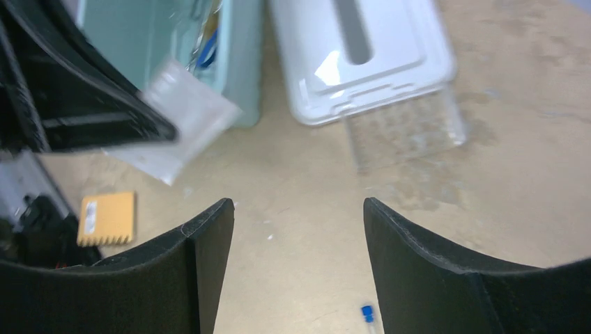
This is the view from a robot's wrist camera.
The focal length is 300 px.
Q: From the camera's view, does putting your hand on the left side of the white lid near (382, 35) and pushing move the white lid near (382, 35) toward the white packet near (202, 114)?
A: no
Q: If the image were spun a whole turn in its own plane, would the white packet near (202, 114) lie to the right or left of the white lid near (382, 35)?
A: left
